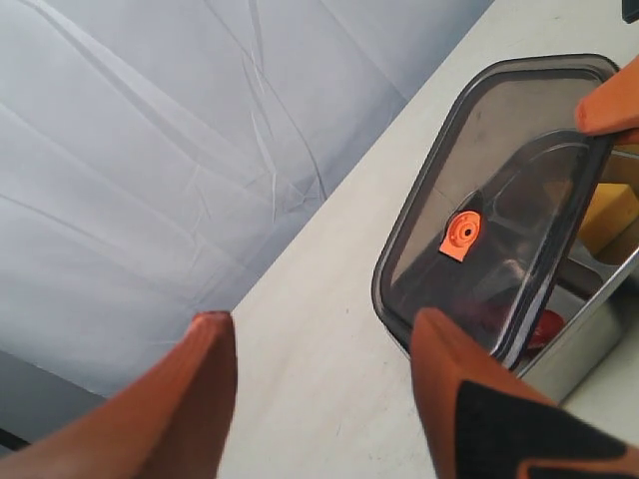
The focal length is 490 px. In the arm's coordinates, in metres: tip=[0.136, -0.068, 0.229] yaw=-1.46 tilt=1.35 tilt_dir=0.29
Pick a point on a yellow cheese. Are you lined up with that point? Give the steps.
Yellow cheese: at (613, 209)
Spot straight below the gripper: below the image
Offset right in the image ≈ 0.091 m
Offset up in the image ≈ 0.202 m
Image right, in the arm's axes = (cos(yaw), sin(yaw)) = (cos(-1.46), sin(-1.46)) = (0.111, -0.994)
Image up, in the arm's axes = (-sin(yaw), cos(yaw)) = (0.994, 0.111)
Move = offset right * image right + offset up * image up = 0.091 * (0.111, -0.994) + 0.202 * (0.994, 0.111) = (0.211, -0.068) m
Goal = tip + move = (0.136, -0.068) + (0.211, -0.068) = (0.347, -0.136) m
Length of the move = sqrt(0.211^2 + (-0.068)^2) = 0.222 m
Lined up (within 0.02 m)? 0.222 >= 0.02, so no
